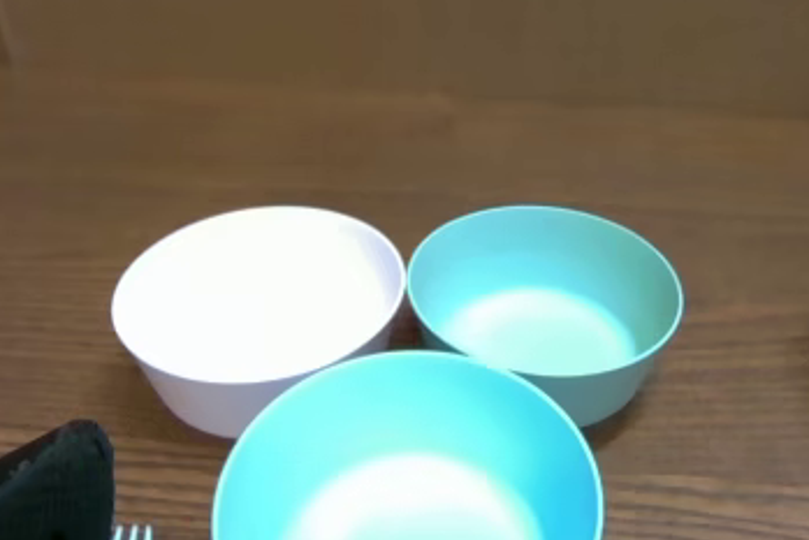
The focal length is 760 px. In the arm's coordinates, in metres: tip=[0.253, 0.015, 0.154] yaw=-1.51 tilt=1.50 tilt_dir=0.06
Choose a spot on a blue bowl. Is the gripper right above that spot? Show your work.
Blue bowl: pixel (406, 485)
Going straight down, the gripper lands: below the image
Error right in the image ~ -0.022 m
Error up in the image ~ 0.124 m
Image right, in the arm's axes = (cos(yaw), sin(yaw)) = (cos(-1.51), sin(-1.51)) = (0.061, -0.998)
Image up, in the arm's axes = (-sin(yaw), cos(yaw)) = (0.998, 0.061)
Move = error right * image right + error up * image up = -0.022 * (0.061, -0.998) + 0.124 * (0.998, 0.061) = (0.122, 0.030) m
New position = tip + move = (0.253, 0.015) + (0.122, 0.030) = (0.375, 0.045) m
Distance to move = sqrt(0.122**2 + 0.030**2) = 0.126 m
Lined up (within 0.02 m)? 0.126 >= 0.02, so no
